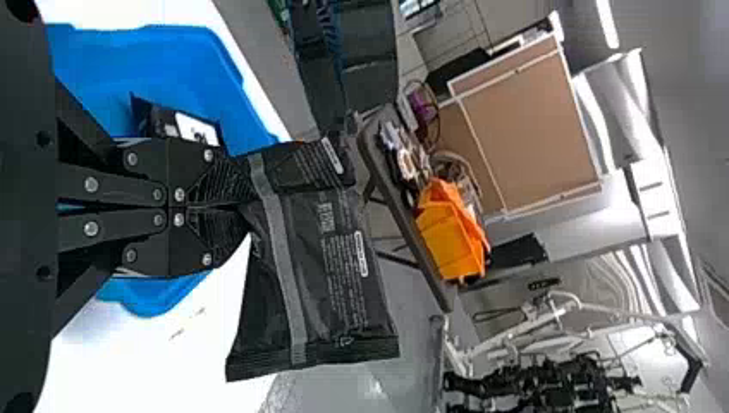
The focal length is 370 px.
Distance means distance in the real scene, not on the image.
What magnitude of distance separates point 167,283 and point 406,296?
9.642ft

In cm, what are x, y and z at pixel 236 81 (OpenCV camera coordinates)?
(-18.3, -16.8, 50.7)

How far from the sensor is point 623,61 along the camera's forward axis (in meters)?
3.686

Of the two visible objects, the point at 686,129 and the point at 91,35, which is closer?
the point at 91,35

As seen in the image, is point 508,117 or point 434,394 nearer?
point 434,394

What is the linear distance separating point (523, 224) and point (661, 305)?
1785 millimetres

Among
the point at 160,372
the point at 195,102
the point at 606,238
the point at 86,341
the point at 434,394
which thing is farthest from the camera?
the point at 606,238

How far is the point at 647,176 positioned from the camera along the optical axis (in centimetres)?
378.5

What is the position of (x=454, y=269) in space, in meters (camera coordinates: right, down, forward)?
(0.317, 0.243, 1.403)

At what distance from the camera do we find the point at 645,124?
3796mm

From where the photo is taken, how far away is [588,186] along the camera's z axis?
3.196m

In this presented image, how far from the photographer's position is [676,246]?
4065 millimetres

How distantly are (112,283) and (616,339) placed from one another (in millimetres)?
5071

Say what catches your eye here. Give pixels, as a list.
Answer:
- white label (196,131)
- package (318,265)

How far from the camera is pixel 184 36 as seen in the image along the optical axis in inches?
17.63

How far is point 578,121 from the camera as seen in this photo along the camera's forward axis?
9.833 feet

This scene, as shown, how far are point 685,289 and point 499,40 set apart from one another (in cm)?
375.6

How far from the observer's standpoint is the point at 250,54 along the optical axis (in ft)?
7.807
